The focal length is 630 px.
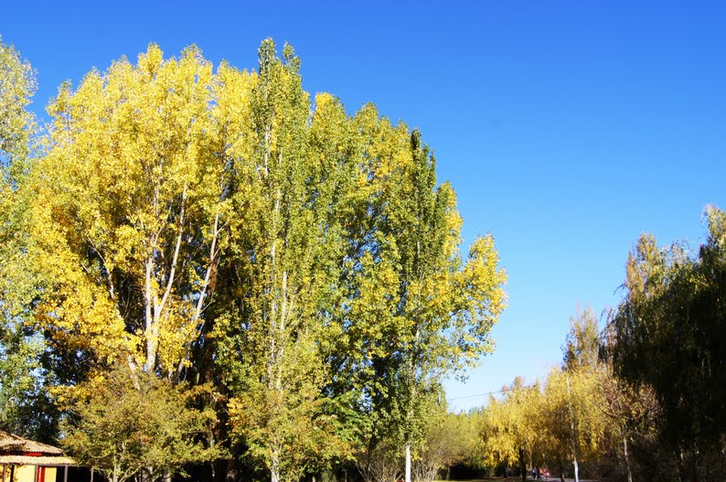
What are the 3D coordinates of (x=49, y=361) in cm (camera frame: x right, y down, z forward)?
(-1555, 598, 3081)

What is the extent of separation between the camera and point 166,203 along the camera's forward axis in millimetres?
27727

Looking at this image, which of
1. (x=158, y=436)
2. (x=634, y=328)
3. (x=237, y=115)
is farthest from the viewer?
(x=237, y=115)

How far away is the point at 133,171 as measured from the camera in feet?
82.6

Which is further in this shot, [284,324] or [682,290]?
[284,324]

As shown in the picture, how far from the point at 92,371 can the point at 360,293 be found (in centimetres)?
1210

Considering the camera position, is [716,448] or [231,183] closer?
[716,448]

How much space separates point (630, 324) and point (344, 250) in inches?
534

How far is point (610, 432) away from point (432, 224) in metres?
18.5

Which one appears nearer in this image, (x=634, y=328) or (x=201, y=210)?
(x=634, y=328)

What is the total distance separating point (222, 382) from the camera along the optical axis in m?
29.8

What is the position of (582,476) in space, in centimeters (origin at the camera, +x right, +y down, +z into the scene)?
(2526, 2712, 7214)

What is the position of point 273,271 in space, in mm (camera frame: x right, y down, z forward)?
(-3504, 1180, 24493)

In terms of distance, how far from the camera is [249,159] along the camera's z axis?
2576cm

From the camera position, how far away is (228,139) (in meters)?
27.5

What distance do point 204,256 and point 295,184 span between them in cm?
649

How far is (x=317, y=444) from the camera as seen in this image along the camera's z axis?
2124cm

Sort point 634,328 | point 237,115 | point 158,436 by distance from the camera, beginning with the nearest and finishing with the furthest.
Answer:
point 158,436 → point 634,328 → point 237,115

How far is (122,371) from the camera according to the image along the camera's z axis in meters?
20.1

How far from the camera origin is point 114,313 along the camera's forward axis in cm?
2388

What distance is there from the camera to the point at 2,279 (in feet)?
78.9

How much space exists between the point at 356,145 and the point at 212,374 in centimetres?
1403

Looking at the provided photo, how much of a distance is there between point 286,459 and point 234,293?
1052 centimetres
